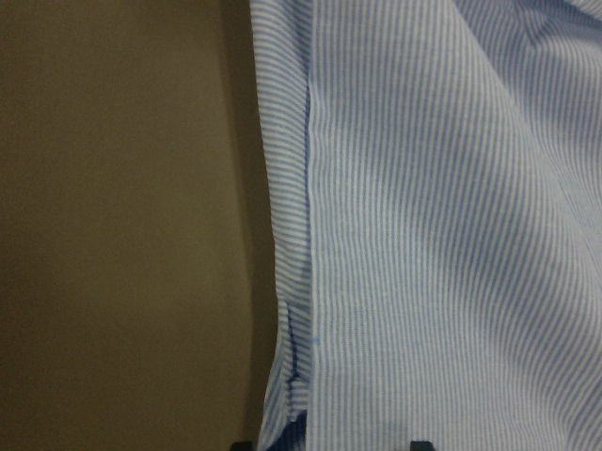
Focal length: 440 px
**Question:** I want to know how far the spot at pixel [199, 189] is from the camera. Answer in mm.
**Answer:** Approximately 167 mm.

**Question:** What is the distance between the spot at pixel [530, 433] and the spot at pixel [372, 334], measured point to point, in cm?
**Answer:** Approximately 8.2 cm.

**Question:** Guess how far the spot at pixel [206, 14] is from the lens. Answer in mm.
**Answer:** Approximately 174 mm.

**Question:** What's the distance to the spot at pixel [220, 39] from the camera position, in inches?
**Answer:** Approximately 6.9 in.

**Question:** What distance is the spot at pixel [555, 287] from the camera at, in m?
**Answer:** Approximately 0.169 m.

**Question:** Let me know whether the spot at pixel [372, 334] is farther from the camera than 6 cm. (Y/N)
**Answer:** Y.

